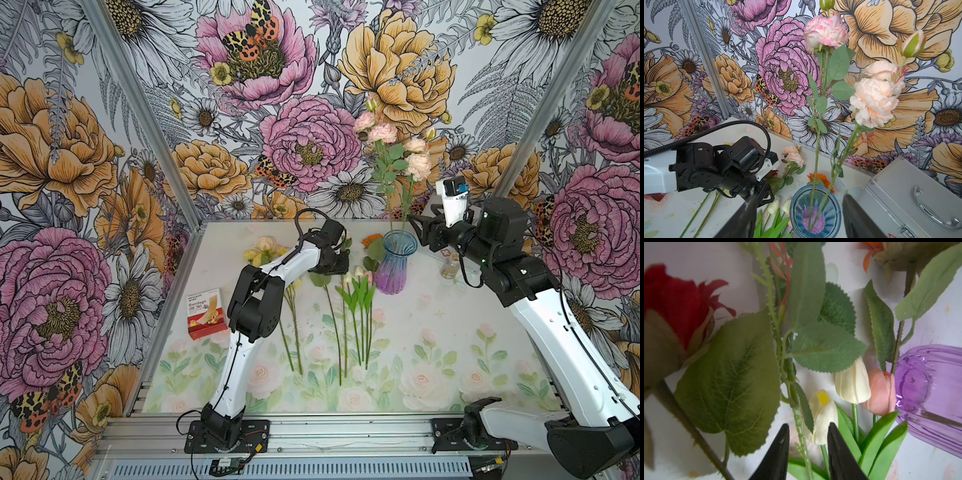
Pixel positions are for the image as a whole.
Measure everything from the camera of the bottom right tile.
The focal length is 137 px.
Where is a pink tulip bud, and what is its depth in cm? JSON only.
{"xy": [881, 390], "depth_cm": 13.1}
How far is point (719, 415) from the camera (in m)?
0.09
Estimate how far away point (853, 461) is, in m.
0.06
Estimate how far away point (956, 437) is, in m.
0.13
